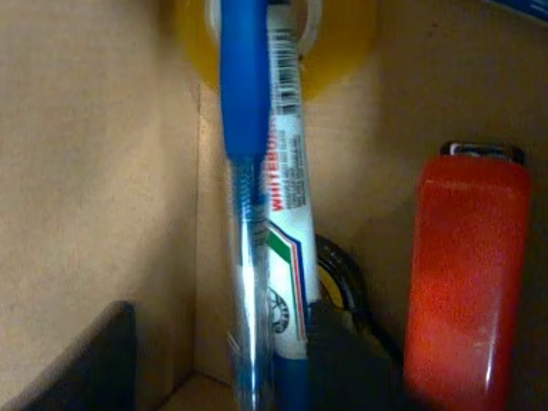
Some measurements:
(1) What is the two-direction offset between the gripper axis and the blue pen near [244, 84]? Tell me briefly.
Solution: You'd move 0.5 cm to the right and 4.0 cm up.
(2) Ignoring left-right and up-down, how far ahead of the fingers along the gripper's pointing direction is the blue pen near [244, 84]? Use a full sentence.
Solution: The fingertips would draw even with the blue pen near [244, 84] after a forward move of 3.6 cm.
